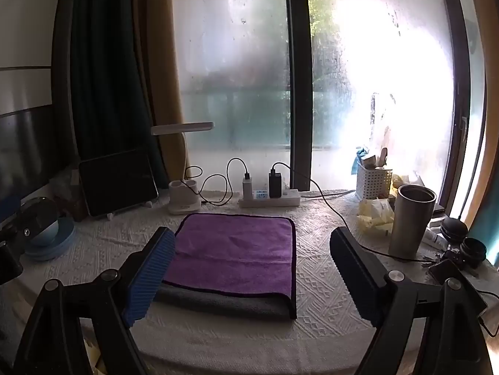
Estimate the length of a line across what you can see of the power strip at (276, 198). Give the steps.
Real size: about 19.0 cm
Edge pixels: (238, 200), (300, 197)
Apparent size = sqrt((300 - 238)^2 + (200 - 197)^2) = 62 px
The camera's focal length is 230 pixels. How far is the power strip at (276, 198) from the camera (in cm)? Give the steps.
Distance from the camera = focal length * real size / apparent size = 230 * 19.0 / 62 = 70.5 cm
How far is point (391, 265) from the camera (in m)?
0.38
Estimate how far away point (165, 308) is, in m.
0.32
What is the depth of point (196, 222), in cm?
59.9
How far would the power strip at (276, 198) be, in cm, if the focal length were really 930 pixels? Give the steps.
Distance from the camera = focal length * real size / apparent size = 930 * 19.0 / 62 = 285.0 cm
